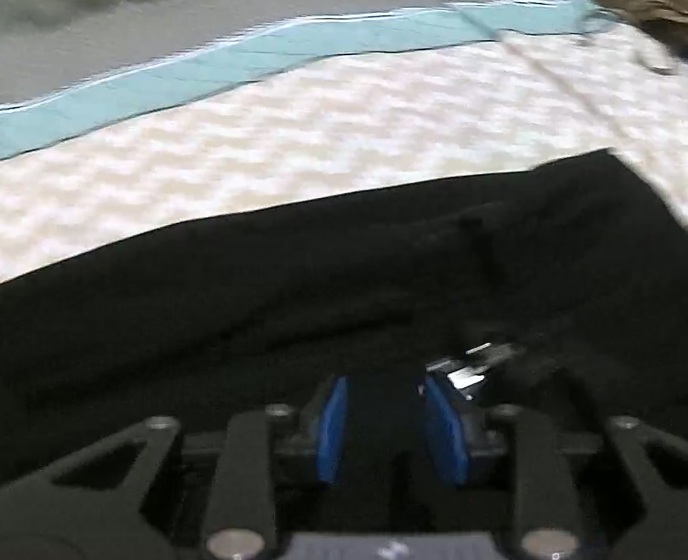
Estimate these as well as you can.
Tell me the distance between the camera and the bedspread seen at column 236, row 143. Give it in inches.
Around 13.5 in.

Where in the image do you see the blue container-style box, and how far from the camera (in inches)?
No blue container-style box in view.

